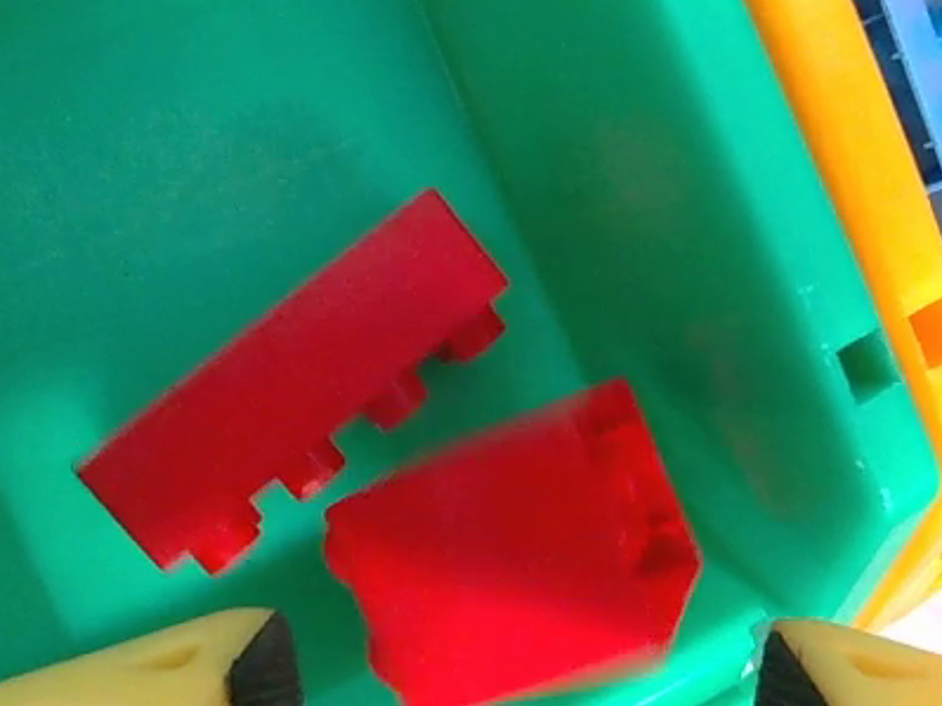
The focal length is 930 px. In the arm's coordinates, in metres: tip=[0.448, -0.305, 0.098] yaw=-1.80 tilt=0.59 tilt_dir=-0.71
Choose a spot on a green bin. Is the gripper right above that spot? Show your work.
Green bin: pixel (558, 31)
Where the gripper would land: (452, 590)
Gap right in the picture ≈ 0.011 m
Gap up in the picture ≈ 0.075 m
Picture right, in the arm's axes = (cos(yaw), sin(yaw)) = (cos(-1.80), sin(-1.80)) = (-0.227, -0.974)
Picture up, in the arm's axes = (-sin(yaw), cos(yaw)) = (0.974, -0.227)
Move = gap right · picture right + gap up · picture up = 0.011 · (-0.227, -0.974) + 0.075 · (0.974, -0.227) = (0.071, -0.028) m
Goal = tip + move = (0.448, -0.305) + (0.071, -0.028) = (0.519, -0.333) m
Length of the move = √(0.071² + (-0.028)²) = 0.076 m
Lined up (within 0.02 m)? 0.076 ≥ 0.02, so no
